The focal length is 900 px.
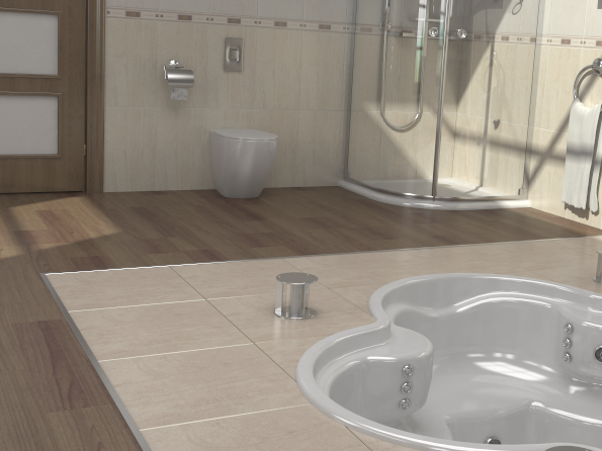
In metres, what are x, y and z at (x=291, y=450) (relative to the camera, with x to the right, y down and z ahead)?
(-0.02, 0.54, 2.20)

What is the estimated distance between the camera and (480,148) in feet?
17.5

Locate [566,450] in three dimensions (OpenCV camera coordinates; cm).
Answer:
(58, 49, 193)

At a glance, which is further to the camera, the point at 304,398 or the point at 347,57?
the point at 347,57

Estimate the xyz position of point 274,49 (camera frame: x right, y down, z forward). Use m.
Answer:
(-0.16, -1.10, 5.59)

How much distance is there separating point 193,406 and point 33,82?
318cm

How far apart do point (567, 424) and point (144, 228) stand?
2.22 metres

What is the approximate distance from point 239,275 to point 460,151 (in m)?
2.08

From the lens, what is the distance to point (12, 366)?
267 cm

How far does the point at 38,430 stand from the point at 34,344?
0.62 meters

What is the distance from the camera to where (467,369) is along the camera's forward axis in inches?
148

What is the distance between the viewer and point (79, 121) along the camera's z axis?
524cm

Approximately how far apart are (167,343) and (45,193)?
2.63 m

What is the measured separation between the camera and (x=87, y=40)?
16.9ft

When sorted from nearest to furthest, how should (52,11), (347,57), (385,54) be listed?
(52,11), (385,54), (347,57)

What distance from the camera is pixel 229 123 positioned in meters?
5.58

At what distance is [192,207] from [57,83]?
3.42 ft

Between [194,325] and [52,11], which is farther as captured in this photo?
[52,11]

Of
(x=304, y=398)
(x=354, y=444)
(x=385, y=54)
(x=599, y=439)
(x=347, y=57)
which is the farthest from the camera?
(x=347, y=57)

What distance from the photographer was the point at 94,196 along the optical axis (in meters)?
5.23

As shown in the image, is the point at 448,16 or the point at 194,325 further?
the point at 448,16

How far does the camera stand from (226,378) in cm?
263

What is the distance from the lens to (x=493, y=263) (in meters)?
4.08
